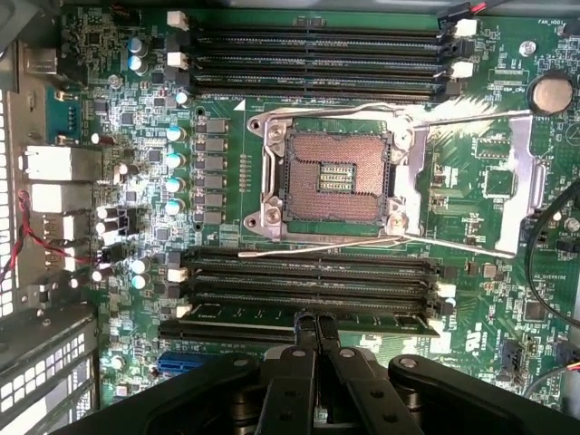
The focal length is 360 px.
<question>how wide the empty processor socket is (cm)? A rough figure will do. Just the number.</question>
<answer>6</answer>
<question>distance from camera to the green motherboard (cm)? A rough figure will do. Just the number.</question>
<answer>20</answer>
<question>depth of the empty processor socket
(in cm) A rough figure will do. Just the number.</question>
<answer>20</answer>
